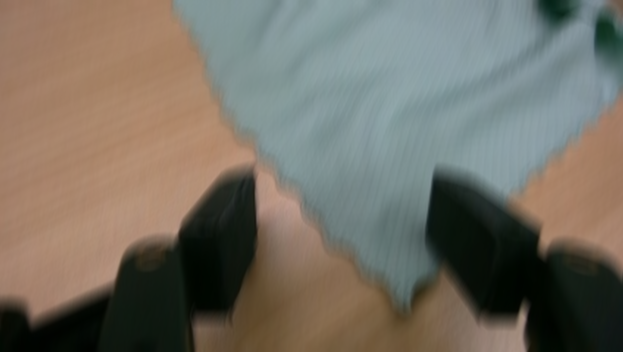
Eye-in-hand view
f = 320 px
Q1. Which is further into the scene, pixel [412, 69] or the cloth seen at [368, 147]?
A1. Pixel [412, 69]

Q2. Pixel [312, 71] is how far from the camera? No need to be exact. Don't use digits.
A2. One hundred forty-six millimetres

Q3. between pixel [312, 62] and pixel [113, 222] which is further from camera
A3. Pixel [312, 62]

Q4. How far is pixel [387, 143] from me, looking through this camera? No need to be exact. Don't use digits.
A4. One hundred twenty-four millimetres

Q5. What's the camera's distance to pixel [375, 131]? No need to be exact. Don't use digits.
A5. One hundred twenty-seven millimetres

